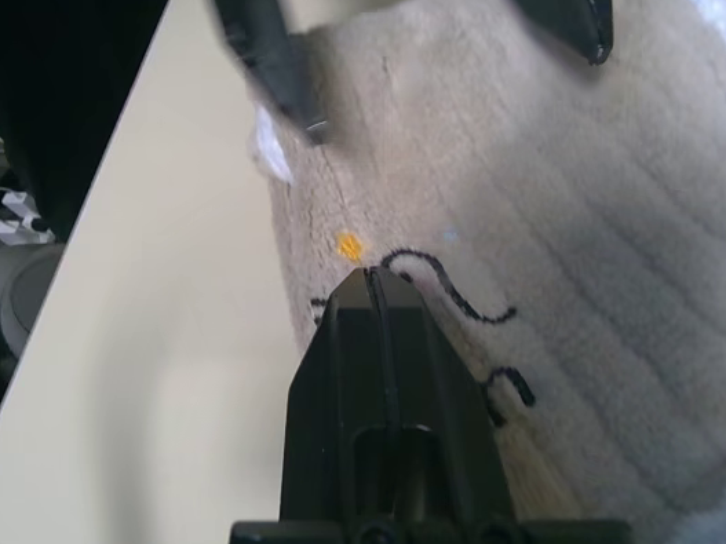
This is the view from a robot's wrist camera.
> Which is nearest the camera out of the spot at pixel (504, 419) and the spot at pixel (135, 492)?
The spot at pixel (504, 419).
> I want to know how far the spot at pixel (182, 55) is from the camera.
24 cm.
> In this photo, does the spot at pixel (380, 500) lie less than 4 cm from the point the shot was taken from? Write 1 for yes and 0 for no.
0
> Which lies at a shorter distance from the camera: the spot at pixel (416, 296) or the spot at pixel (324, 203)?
The spot at pixel (416, 296).
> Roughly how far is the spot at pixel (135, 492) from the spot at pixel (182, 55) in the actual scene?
19 cm.
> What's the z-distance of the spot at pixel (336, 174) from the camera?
15 cm.
